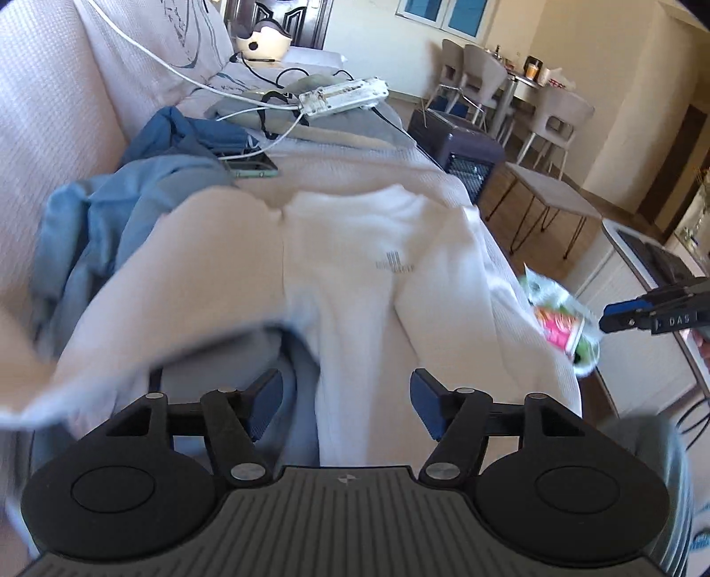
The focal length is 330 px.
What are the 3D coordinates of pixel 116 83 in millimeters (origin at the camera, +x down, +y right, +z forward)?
(-361, -375, 369)

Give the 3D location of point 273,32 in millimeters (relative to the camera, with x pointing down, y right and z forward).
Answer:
(-1196, -309, 1108)

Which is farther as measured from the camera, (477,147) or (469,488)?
(477,147)

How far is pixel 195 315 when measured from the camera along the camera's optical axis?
0.18 m

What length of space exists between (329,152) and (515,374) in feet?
1.56

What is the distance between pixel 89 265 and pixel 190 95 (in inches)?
25.72

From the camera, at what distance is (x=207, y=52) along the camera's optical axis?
2.681 feet

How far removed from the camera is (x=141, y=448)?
6.2cm

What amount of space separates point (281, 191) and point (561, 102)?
2.48 meters

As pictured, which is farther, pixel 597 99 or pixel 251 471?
pixel 597 99

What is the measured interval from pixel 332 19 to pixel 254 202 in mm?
3394

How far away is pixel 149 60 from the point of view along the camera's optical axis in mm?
451

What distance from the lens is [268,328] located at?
21.9cm

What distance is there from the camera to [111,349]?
14.4cm

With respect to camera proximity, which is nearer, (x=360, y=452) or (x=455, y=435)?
(x=455, y=435)

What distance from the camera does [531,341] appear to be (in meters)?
0.31

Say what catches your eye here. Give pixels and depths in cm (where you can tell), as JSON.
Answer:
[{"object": "white sweatshirt", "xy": [355, 275]}, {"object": "phone", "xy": [251, 167], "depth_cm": 45.1}, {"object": "white power strip", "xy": [344, 96], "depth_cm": 54.0}]

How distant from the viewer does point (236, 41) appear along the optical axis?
1.14 metres
